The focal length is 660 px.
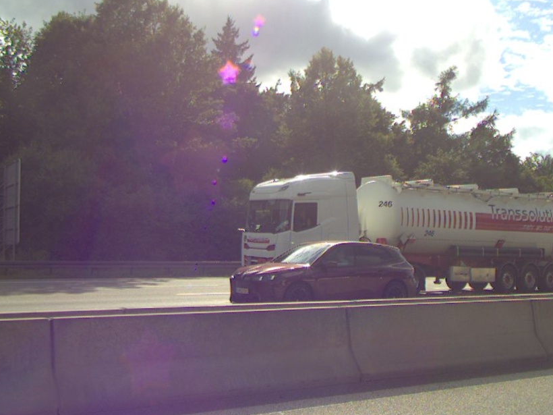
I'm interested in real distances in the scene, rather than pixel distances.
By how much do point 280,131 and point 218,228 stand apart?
609 inches

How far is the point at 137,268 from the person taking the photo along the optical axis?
3220 cm

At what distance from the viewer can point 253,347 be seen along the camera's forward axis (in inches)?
275

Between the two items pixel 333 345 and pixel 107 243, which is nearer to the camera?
pixel 333 345

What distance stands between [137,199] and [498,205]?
63.0ft

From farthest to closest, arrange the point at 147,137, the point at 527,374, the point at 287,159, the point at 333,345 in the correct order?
the point at 287,159
the point at 147,137
the point at 527,374
the point at 333,345

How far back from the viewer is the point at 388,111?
72.5m

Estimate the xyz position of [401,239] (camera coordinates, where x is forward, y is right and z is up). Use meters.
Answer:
(23.16, 4.17, -1.08)

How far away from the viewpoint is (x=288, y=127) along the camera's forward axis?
52.6 m

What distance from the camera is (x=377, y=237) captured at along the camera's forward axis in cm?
2326

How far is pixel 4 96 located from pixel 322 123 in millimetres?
24309

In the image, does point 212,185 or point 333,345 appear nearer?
point 333,345

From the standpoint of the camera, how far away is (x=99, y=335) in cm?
597

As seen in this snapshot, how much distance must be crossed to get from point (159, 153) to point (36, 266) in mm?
17483

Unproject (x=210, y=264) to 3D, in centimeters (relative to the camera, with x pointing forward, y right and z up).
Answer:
(3466, -349, -287)

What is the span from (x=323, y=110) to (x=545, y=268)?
26.8 meters

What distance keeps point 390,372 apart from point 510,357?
2.34m

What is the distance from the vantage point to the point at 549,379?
776 centimetres

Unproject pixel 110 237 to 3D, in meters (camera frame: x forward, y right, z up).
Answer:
(36.52, -9.32, -1.58)

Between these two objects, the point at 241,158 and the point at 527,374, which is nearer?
the point at 527,374

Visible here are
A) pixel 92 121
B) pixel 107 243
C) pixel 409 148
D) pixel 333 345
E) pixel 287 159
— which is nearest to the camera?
pixel 333 345

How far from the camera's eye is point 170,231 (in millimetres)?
37888

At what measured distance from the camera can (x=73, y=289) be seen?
19.3m
